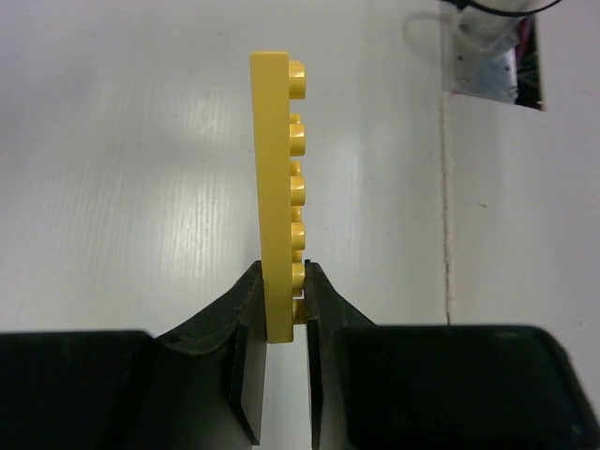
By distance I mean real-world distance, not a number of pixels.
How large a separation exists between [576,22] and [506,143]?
210mm

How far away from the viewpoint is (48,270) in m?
0.275

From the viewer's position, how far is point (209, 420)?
60mm

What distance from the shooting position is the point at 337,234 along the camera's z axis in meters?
0.334

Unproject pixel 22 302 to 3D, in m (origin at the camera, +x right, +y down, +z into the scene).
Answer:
(-0.206, 0.057, 0.267)

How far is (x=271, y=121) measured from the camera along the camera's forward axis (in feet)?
0.362

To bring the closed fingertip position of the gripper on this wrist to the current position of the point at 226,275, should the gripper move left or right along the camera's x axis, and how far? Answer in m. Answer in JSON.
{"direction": "left", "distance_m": 0.057}

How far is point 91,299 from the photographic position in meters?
0.278

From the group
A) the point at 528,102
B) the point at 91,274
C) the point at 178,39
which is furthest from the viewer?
the point at 528,102

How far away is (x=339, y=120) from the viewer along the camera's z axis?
0.355 m

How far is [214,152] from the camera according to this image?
321mm

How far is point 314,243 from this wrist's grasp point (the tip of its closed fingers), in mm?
178

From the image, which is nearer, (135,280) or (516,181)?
(135,280)

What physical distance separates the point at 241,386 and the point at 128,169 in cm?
27.5

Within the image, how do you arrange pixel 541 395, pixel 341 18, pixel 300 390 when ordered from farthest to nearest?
pixel 341 18 → pixel 300 390 → pixel 541 395

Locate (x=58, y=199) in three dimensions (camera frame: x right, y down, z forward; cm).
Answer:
(-19.2, -2.0, 28.5)

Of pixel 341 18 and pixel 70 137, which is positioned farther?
pixel 341 18

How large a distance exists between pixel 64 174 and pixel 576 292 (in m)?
0.495

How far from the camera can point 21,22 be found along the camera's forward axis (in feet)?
0.991

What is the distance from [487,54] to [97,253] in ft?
1.451

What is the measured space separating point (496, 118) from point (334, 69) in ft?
0.612

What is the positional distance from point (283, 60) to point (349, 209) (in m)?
0.241

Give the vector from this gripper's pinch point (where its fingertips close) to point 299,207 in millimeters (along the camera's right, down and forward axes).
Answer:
(5, -25, -24)

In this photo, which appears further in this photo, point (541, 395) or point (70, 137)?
point (70, 137)

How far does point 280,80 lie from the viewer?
0.354 ft

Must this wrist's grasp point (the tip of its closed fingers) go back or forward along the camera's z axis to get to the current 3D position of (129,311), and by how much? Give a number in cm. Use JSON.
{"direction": "forward", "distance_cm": 13.4}

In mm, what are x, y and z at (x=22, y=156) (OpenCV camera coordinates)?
(-220, -54, 284)
